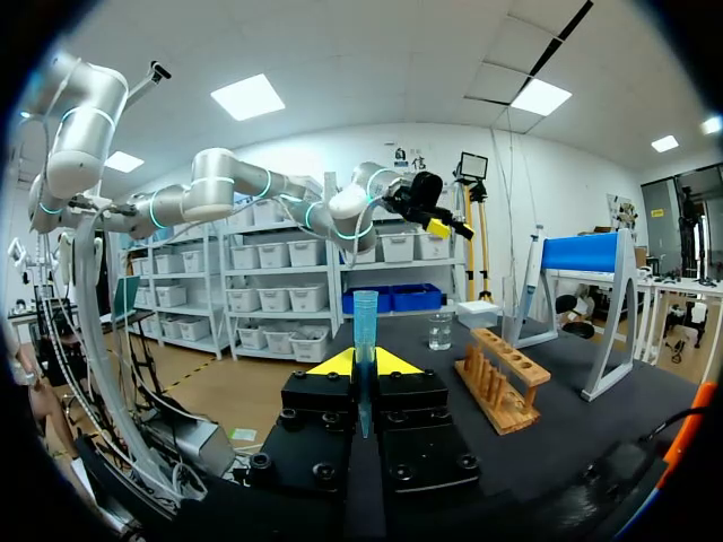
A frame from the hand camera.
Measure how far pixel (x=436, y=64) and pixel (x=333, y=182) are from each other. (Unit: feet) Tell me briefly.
~4.8 feet

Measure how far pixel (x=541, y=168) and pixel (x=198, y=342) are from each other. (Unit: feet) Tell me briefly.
~16.2 feet

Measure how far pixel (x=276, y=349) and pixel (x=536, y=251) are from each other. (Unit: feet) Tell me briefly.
~7.3 feet

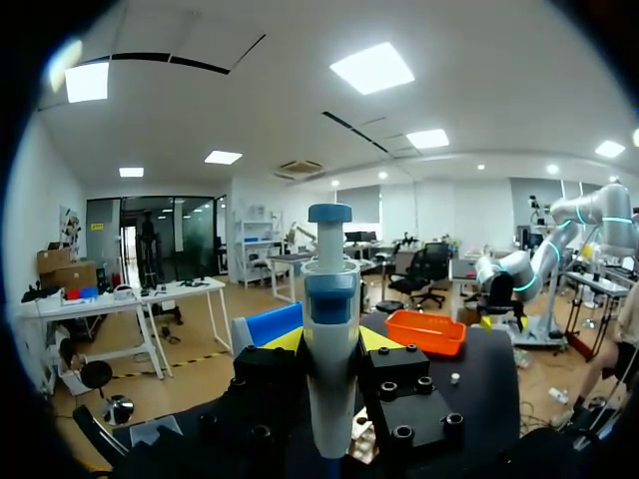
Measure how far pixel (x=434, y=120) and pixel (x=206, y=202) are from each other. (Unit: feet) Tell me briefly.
~19.3 feet

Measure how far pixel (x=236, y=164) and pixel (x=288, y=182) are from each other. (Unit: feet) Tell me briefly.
~6.1 feet

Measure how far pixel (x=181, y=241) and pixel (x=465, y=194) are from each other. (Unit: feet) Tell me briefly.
~24.6 feet

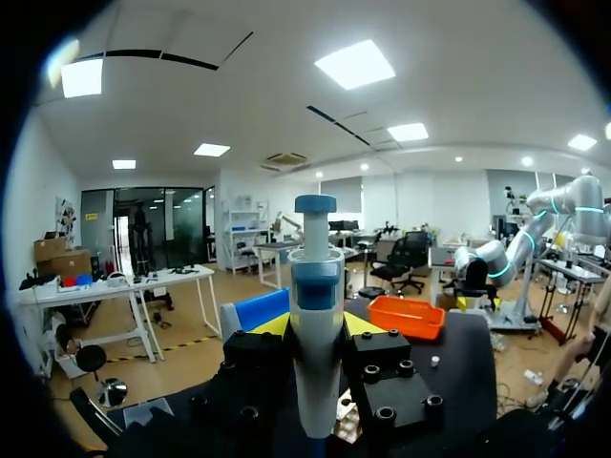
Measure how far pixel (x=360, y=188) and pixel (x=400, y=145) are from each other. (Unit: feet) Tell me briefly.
~8.0 feet

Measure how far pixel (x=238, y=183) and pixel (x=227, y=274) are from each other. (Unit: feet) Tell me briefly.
~7.7 feet

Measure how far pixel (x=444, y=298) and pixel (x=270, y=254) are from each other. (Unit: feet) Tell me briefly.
~13.1 feet

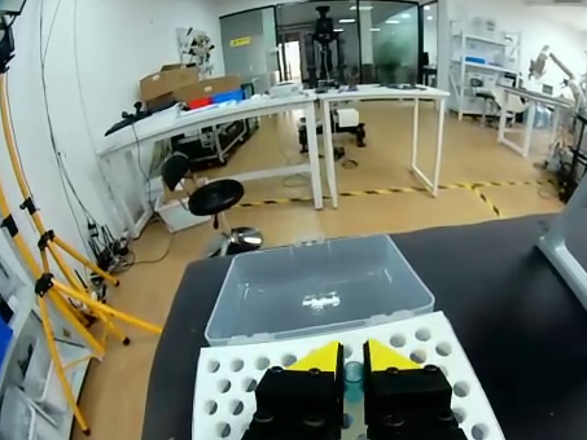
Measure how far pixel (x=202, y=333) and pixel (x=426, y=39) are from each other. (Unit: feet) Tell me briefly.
~20.2 feet

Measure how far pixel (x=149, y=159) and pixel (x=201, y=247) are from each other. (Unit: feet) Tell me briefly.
~4.7 feet

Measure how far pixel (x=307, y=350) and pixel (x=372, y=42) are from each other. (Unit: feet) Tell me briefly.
~19.3 feet

